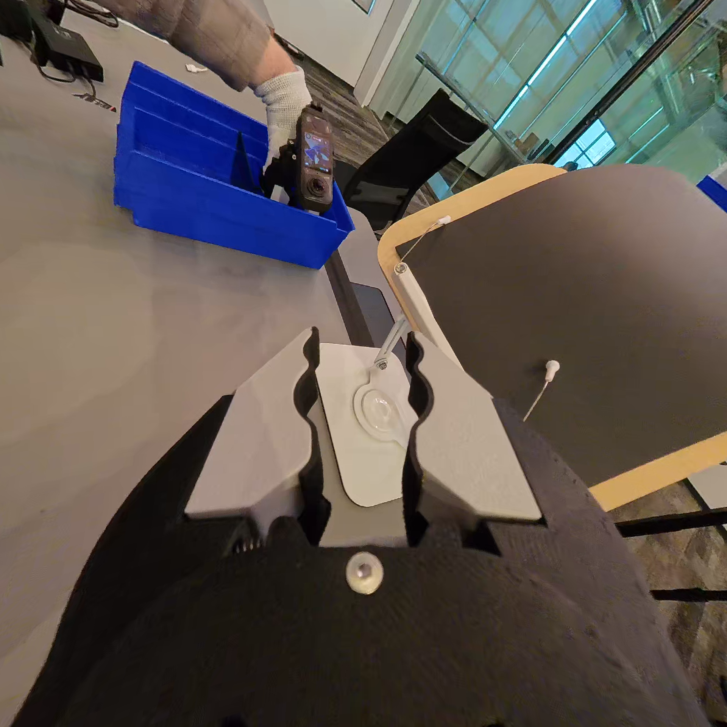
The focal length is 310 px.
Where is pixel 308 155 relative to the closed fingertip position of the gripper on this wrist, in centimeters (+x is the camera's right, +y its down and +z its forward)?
(-6.8, -23.8, 21.9)

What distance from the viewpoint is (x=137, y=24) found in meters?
0.335

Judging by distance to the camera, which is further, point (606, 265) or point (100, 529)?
point (606, 265)

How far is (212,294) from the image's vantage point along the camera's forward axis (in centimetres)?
39.2

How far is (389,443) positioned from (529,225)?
0.304 m

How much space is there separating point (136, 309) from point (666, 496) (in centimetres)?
402.9

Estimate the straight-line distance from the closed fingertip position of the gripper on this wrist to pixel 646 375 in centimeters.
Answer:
26.6

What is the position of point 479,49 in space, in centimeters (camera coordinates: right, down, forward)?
(160.5, -432.9, 420.4)

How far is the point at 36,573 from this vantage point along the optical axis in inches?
7.89

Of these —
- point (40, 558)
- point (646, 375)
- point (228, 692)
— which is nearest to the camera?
point (228, 692)

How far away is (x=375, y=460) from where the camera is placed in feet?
1.262

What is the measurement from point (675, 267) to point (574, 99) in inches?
263.76

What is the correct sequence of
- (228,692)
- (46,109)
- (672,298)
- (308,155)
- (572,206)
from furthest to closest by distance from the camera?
(46,109) > (308,155) > (572,206) > (672,298) > (228,692)

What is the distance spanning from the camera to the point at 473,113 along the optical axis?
4.563 metres

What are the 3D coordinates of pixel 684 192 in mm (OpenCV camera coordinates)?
(387, -207, 368)

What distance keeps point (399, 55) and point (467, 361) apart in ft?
18.089

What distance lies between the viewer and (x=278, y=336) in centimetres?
41.3

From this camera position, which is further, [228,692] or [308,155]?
[308,155]

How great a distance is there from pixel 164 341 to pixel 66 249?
0.141 metres

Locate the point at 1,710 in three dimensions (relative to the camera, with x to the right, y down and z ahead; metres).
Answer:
(-0.201, 0.192, 0.169)

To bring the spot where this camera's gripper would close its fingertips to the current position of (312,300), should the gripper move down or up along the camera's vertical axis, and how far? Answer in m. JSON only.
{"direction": "up", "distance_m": 0.085}

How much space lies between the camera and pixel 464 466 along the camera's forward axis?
0.072 metres

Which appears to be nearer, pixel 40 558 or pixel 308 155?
pixel 40 558

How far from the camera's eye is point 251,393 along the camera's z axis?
0.094 m

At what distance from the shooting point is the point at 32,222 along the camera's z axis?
1.045ft

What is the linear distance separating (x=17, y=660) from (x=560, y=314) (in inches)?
18.22

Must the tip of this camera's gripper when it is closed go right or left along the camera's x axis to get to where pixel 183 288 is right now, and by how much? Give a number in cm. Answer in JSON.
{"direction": "left", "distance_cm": 22.1}
